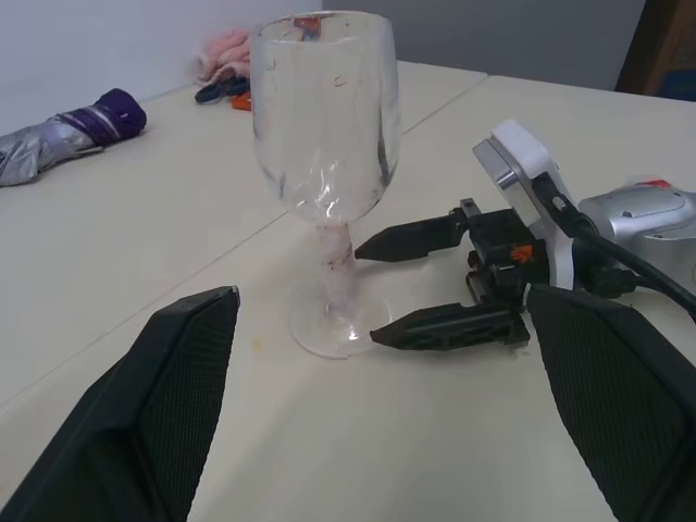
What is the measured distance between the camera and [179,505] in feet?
0.23

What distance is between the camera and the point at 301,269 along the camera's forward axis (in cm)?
32.4

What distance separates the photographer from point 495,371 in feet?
0.80

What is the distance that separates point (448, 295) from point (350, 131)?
15.8 centimetres

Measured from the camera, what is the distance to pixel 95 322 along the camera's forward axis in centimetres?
28.8

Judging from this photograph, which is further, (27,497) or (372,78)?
(372,78)

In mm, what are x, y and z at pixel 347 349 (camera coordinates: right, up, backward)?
(-3, -53, -262)

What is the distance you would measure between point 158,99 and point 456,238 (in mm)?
558

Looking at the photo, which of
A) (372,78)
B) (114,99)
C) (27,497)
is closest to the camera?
(27,497)

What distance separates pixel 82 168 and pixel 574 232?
49.9 centimetres

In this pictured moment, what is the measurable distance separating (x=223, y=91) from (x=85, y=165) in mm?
237

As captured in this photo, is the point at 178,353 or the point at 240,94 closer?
the point at 178,353

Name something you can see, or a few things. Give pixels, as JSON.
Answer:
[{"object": "glass", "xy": [324, 162]}]

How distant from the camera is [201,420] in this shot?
0.253 ft

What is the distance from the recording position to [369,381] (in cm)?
24.4

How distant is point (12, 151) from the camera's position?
43.7cm

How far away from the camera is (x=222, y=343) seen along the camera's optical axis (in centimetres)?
9.0

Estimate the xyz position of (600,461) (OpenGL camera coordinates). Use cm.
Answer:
(4.4, -3.5, -7.5)
